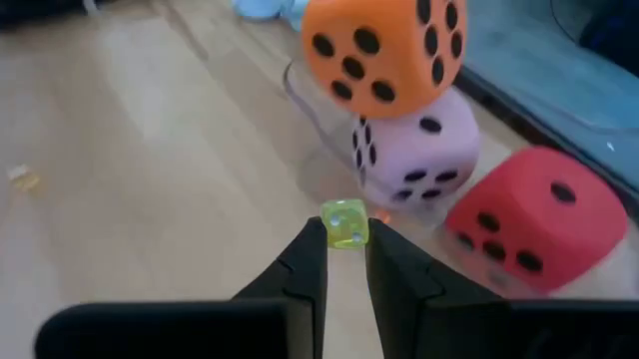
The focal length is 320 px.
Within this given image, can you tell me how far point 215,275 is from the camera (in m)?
0.236

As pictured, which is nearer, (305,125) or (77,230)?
(77,230)

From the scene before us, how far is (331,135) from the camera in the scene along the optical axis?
0.327 m

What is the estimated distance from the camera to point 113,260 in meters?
0.234

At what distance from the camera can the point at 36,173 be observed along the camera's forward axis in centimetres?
26.7

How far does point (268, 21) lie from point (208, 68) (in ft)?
0.395

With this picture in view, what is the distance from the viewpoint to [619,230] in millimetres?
199

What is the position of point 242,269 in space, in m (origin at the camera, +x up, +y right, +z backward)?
(-0.068, -0.056, -0.241)

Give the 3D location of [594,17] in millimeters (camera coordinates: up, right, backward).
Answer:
(952, 1641, -1904)

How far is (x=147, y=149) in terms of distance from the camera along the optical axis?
29.2cm

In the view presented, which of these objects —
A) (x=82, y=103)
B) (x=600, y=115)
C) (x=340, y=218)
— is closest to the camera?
(x=340, y=218)

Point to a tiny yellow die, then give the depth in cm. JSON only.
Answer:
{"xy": [344, 222], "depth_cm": 10.4}

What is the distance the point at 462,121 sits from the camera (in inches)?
9.30

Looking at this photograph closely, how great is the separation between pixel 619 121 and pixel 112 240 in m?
2.209

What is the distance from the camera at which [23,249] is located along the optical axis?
231 millimetres

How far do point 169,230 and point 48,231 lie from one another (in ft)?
0.284

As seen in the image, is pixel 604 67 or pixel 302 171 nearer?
pixel 302 171

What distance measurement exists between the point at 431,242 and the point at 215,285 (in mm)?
175
